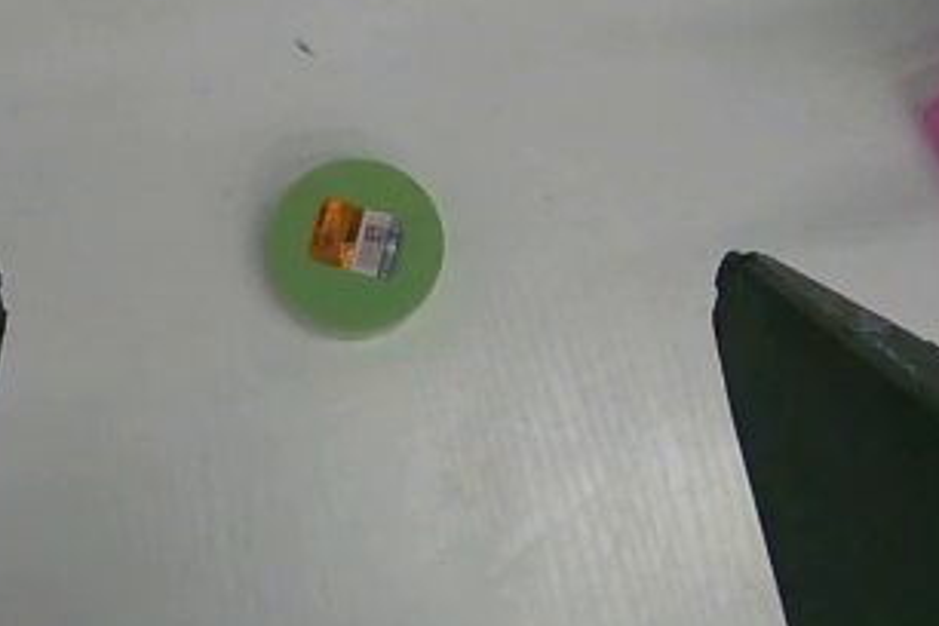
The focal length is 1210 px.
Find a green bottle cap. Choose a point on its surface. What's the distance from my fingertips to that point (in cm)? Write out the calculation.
Where the fingertips would meet: pixel (355, 280), depth ≈ 14.9 cm
Green bottle cap: pixel (357, 231), depth ≈ 33.1 cm
Forward = object depth − fingertip depth = 33.1 − 14.9 = 18.2 cm
Right of the fingertips ≈ -0.2 cm
Down from the fingertips ≈ 0.8 cm
Total distance = √(forward² + right² + down²) = √(18.2² + (-0.2)² + 0.8²) = 18.2 cm
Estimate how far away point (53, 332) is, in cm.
34.0
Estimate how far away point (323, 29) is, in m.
0.368
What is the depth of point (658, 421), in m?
0.336
